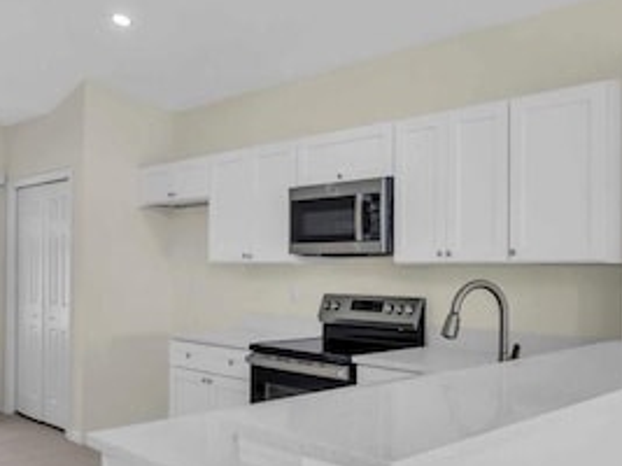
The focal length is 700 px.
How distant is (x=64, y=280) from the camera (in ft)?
19.3

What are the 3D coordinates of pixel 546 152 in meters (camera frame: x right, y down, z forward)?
(1.07, -0.36, 3.10)

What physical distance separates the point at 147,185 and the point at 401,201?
256cm

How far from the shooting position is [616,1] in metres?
3.21

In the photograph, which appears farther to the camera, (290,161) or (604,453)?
(290,161)

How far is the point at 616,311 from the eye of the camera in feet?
10.3

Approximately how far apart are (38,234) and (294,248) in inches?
119

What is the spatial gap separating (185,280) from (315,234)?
1.98 metres

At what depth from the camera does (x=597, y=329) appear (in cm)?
322

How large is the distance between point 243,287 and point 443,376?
3.48 meters

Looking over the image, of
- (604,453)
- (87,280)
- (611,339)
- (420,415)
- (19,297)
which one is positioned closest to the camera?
(420,415)

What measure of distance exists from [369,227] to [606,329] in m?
1.30

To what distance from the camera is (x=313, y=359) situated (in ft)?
11.7

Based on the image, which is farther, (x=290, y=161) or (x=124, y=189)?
(x=124, y=189)

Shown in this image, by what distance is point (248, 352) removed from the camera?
4.07m

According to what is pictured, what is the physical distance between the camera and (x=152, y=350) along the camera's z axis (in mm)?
5679

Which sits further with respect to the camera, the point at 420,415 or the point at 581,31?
the point at 581,31

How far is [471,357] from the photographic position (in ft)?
11.1

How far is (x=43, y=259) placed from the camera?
242 inches

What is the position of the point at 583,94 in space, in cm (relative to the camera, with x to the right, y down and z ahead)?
(120, -60, 300)

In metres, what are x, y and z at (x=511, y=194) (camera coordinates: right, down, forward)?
(0.94, -0.18, 3.20)

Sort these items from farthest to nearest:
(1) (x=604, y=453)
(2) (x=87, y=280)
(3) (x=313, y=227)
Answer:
(2) (x=87, y=280) → (3) (x=313, y=227) → (1) (x=604, y=453)

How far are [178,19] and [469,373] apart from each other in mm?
3205
